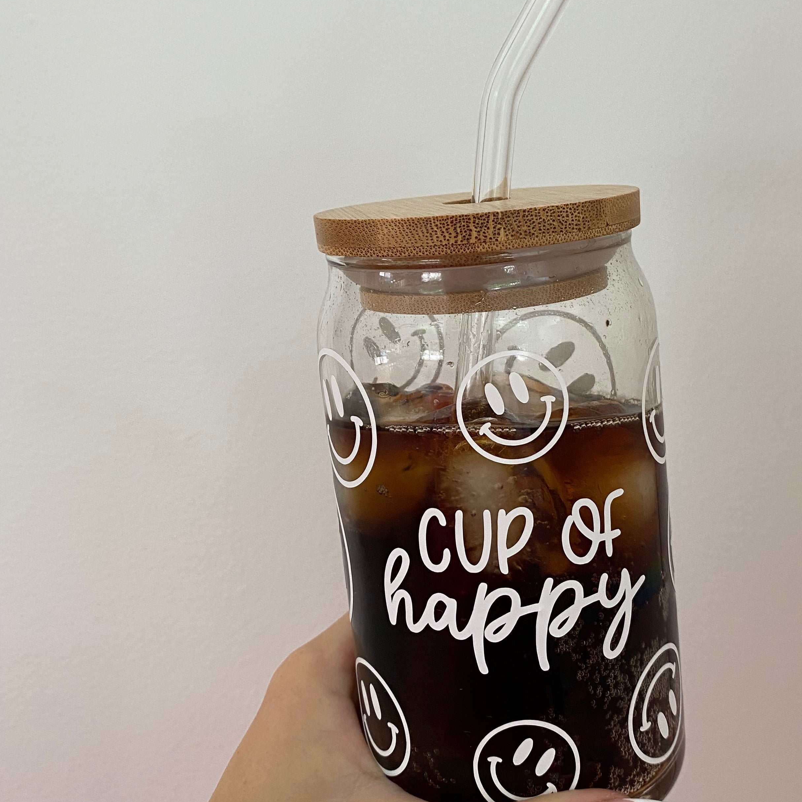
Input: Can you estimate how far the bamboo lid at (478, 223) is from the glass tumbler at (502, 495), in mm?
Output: around 58 millimetres
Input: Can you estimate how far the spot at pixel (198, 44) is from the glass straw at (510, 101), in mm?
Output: around 128 millimetres
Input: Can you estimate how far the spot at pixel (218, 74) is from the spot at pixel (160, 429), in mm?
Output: around 110 millimetres
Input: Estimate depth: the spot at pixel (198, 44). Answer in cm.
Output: around 41.3 centimetres
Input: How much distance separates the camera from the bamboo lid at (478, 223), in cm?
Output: around 29.1 centimetres
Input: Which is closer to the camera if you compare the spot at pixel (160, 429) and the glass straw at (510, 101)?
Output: the glass straw at (510, 101)
